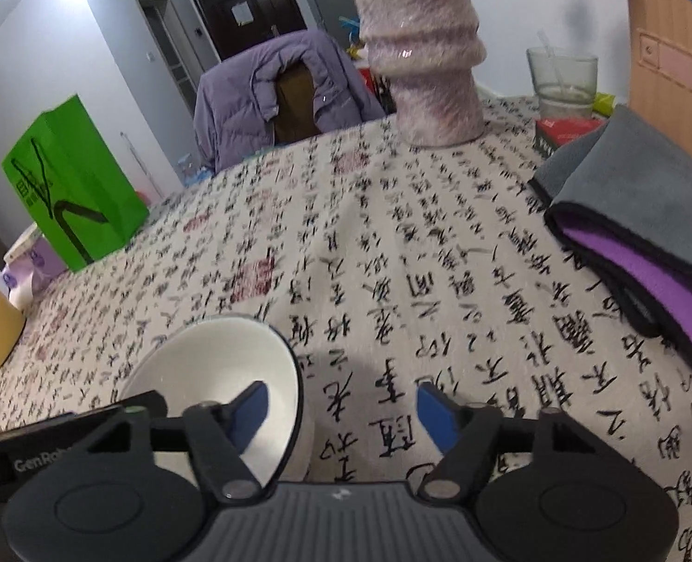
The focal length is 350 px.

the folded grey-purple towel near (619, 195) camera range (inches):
6.3
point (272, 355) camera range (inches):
6.2
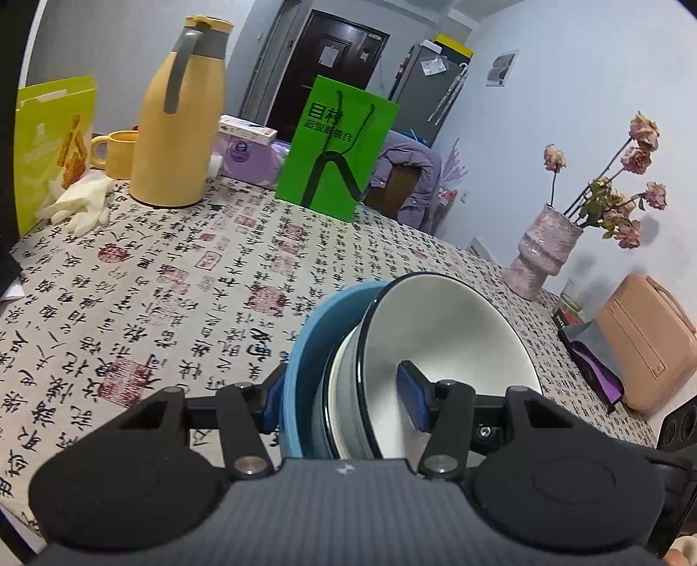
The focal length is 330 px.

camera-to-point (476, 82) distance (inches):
90.9
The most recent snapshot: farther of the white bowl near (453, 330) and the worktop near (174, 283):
worktop
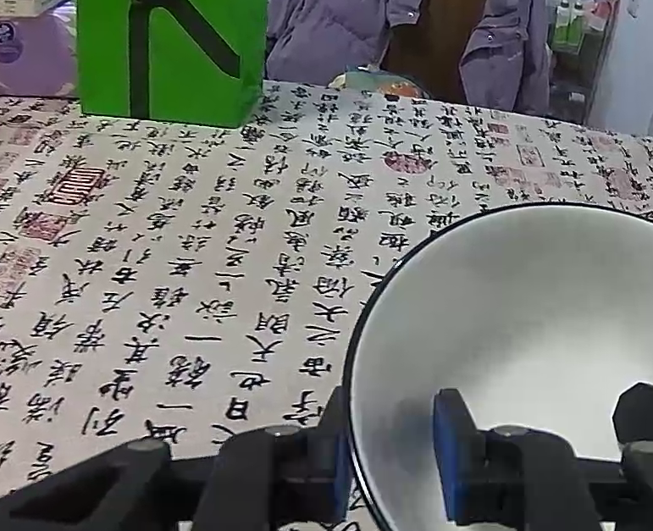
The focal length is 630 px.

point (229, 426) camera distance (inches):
12.7
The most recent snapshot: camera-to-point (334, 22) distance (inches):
45.9
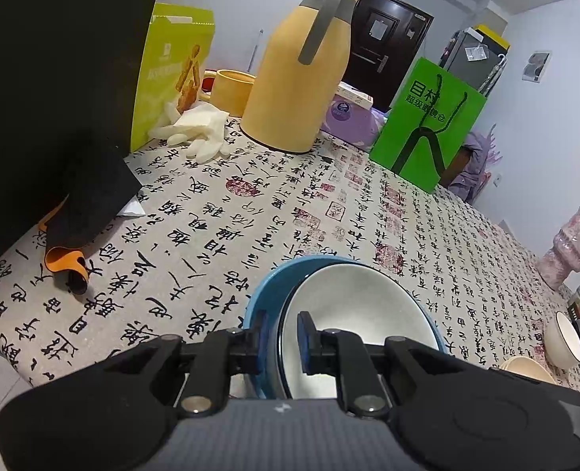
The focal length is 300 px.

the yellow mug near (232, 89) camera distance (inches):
20.8
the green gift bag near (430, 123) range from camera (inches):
22.7
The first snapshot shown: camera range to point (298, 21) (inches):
139.7
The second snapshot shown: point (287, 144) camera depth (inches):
26.6
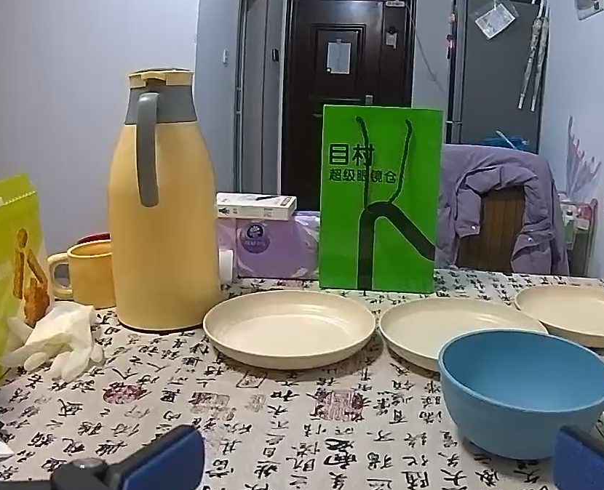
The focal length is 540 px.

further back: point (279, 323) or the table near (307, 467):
point (279, 323)
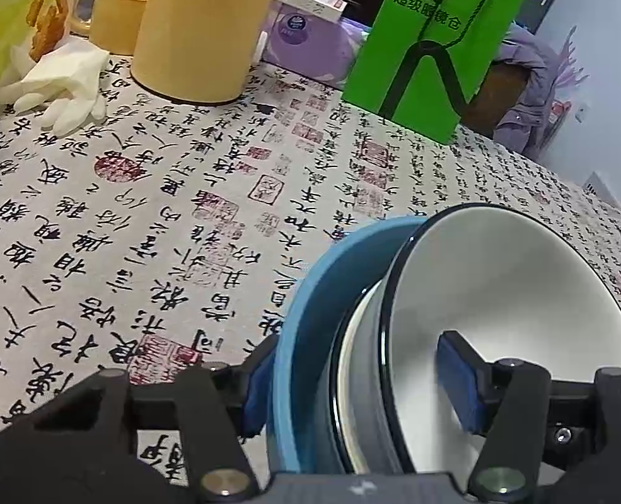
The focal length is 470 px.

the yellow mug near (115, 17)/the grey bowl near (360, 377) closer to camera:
grey bowl
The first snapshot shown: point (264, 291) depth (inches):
11.2
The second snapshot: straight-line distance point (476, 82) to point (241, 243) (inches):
113.0
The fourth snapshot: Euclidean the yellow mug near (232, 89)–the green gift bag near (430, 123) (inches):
17.0
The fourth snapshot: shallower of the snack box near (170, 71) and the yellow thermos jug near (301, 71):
snack box
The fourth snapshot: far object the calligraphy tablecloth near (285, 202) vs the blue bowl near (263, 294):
calligraphy tablecloth
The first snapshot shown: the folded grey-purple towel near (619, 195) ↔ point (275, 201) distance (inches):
13.8
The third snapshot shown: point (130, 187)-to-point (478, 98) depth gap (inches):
26.6
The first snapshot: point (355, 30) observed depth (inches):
76.7
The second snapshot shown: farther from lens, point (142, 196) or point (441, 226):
point (441, 226)
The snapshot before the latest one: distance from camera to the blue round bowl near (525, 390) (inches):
18.3
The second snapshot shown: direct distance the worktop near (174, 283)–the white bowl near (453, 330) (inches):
12.7
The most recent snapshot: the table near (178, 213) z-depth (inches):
14.4
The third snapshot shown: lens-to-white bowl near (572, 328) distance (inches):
6.7
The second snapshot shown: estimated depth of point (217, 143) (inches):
24.1
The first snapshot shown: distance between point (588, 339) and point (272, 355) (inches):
7.1
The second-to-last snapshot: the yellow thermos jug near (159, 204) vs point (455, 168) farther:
point (455, 168)
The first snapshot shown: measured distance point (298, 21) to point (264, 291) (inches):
187.6
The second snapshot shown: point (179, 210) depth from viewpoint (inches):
19.0
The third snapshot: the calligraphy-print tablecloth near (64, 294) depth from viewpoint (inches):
15.5
